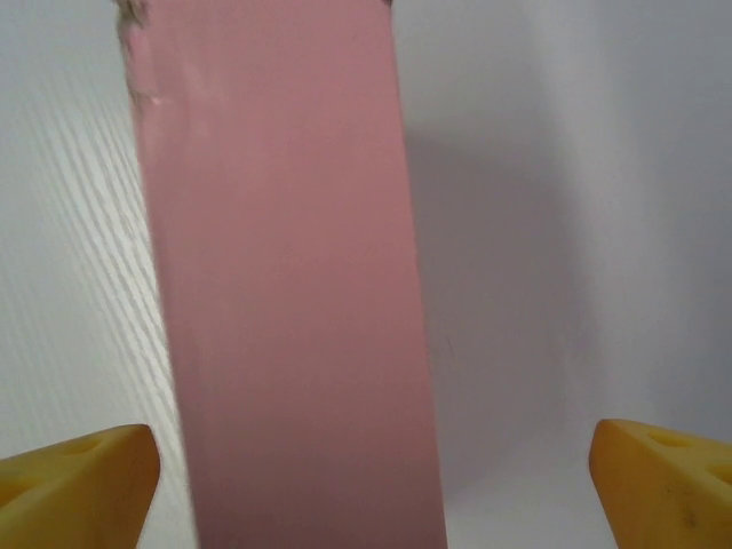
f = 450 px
Which object, the box at 286,286 or point 430,101, has more distance to the camera?

point 430,101

Compute the depth of point 525,312 in camera coordinates. (in centimeters) Just the number.

16.7

camera to point 58,301 distance pls
(in centimeters) Just the number.

16.5

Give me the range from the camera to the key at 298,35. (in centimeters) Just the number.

Key not found.

